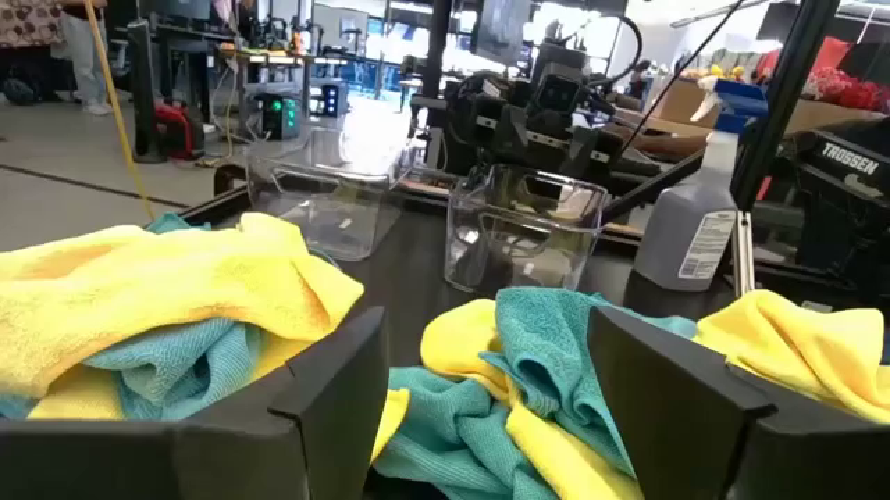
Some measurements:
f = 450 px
The yellow microfiber towel @ (146, 282): how far in front of the fingers, along the direction the hand points (cm)? Round it. Number only.
Answer: 14
How far would my fingertips travel in a straight line to get to the yellow cloth @ (811, 349) (cm)? Round it. Number only.
Answer: 36
Estimate the left/right move needed to align the gripper with the yellow microfiber towel @ (146, 282). Report lengths in cm. Round it.
Answer: left: 18
What offset, measured in the gripper's frame, separates the fingertips from the teal towel @ (449, 450) (cm)? Round it.
Answer: left: 1; down: 15; forward: 12
